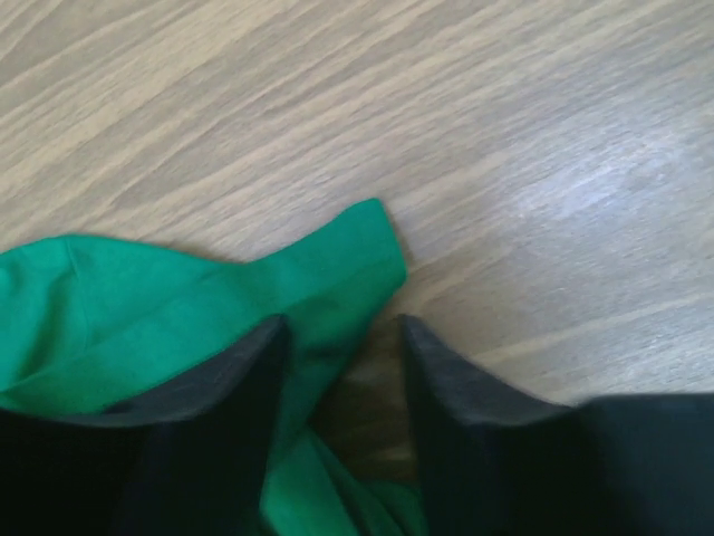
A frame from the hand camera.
Prompt: camera to point column 108, row 248 distance pls
(Unit: millimetres) Number only.
Response: 173

Prompt: Quick one: depth of point column 411, row 88 in millimetres? Number only.
Response: 144

Prompt: depth from camera for point column 541, row 257
(Unit: millimetres) Number only.
Response: 140

Prompt: How far from the camera would you say point column 376, row 29 is in millimetres? Number only.
Response: 145

Prompt: In the actual world, point column 376, row 239 is how far from point column 376, row 29 in millimetres? Number only.
Response: 70

Prompt: Is point column 587, row 28 more in the foreground than point column 74, row 192? (Y/N)
Response: Y

Prompt: Is the camera more than 300 mm away from point column 376, row 239? (Y/N)
Response: N

Prompt: dist point column 541, row 257 to point column 108, row 248 in millimetres? Number only.
Response: 162

